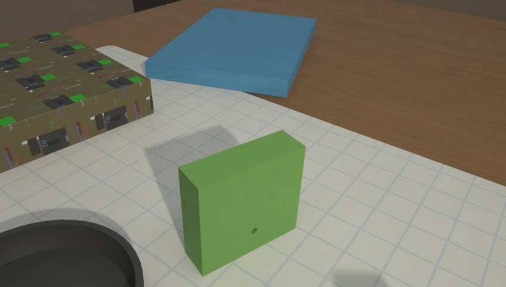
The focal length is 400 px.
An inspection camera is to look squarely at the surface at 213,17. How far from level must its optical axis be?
around 90 deg
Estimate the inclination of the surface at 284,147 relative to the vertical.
around 90 deg
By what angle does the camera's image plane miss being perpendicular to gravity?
around 57 deg
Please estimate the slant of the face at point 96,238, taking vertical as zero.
around 13 deg
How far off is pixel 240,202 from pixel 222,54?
around 30.3 cm
